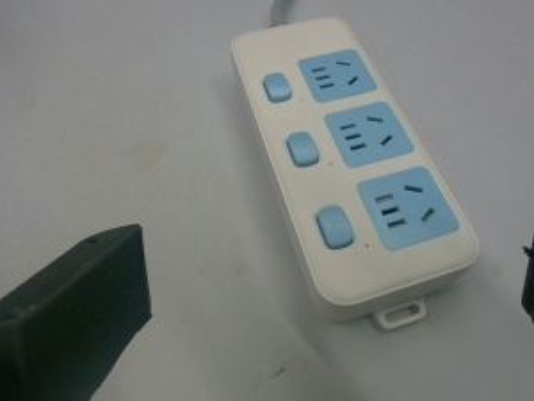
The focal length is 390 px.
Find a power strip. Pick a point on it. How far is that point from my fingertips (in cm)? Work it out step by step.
Where the fingertips would meet: pixel (330, 236), depth ≈ 11.2 cm
Power strip: pixel (355, 161), depth ≈ 17.4 cm
Ahead = object depth - fingertip depth = 17.4 - 11.2 = 6.2 cm
Right of the fingertips ≈ 1.6 cm
Down from the fingertips ≈ -3.0 cm
Distance = sqrt(ahead^2 + right^2 + down^2) = sqrt(6.2^2 + 1.6^2 + (-3.0)^2) = 7.1 cm
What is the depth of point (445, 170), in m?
0.21
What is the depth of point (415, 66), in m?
0.25
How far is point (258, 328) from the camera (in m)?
0.17
